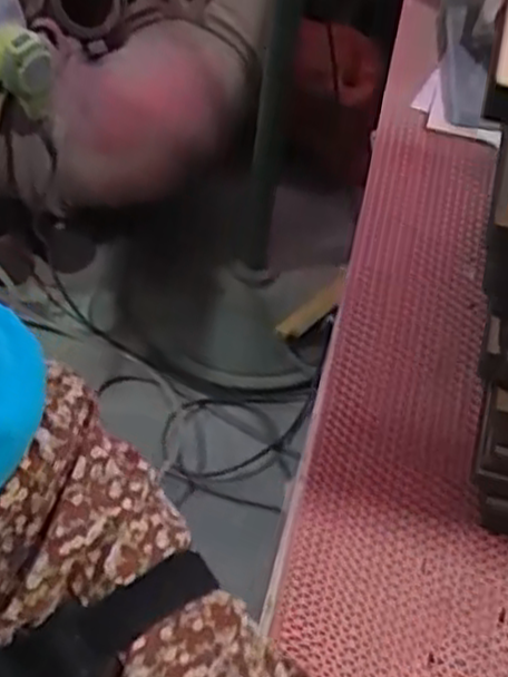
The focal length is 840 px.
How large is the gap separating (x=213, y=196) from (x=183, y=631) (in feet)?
3.613

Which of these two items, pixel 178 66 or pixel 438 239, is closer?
pixel 438 239

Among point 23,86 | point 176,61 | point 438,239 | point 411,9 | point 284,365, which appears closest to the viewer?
point 438,239

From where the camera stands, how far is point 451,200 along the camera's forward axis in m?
0.581

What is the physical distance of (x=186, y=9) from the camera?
3.731 ft

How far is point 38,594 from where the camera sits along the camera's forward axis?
319 mm

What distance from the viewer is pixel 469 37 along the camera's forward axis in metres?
0.639

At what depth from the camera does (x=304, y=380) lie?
126.7 centimetres

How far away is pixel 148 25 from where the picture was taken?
43.97 inches

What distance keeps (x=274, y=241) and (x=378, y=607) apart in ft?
3.197

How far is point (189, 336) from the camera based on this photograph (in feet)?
4.323

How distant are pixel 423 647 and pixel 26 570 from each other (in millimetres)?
218

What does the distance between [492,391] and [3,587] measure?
22.0cm

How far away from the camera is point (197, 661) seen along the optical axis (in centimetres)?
31.9

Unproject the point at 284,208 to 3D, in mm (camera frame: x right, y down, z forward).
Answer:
(50, -212, 1377)

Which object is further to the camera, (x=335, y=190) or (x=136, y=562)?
(x=335, y=190)

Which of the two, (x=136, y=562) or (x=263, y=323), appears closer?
(x=136, y=562)

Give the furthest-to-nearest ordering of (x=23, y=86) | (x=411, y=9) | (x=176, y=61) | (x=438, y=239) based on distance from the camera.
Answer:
(x=176, y=61) → (x=23, y=86) → (x=411, y=9) → (x=438, y=239)

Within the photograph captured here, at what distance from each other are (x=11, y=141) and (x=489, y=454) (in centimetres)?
83.7

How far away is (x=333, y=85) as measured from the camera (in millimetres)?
1336

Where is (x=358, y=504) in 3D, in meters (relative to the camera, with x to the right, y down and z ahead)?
(0.060, 0.095, 0.476)

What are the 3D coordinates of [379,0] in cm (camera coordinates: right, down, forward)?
(18.7, -50.5, 127.5)

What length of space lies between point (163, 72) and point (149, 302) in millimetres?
370
